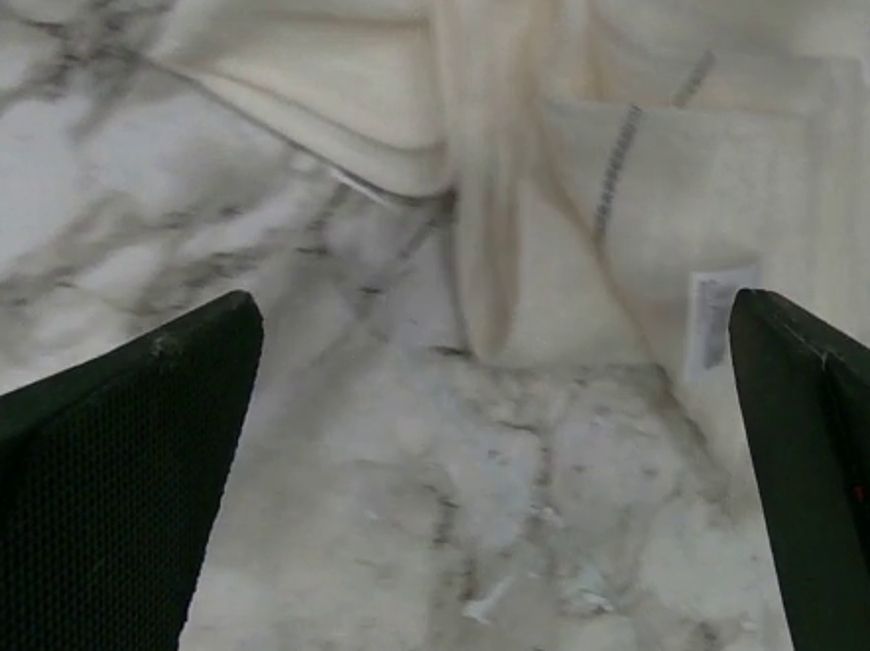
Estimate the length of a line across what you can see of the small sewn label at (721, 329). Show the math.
Physical size ≈ 2.9 cm
Edge pixels: (719, 367), (726, 271)
Size in the image = sqrt((726 - 719)^2 + (367 - 271)^2) = 96 px
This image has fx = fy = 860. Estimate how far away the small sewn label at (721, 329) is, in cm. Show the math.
Distance from the camera = focal length * physical size / size in the image = 860 * 2.9 / 96 = 26.0 cm
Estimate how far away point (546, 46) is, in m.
0.24
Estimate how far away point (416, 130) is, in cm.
26.8
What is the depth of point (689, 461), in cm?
28.5
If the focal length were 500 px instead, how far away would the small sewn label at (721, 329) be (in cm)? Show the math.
Distance from the camera = focal length * physical size / size in the image = 500 * 2.9 / 96 = 15.1 cm
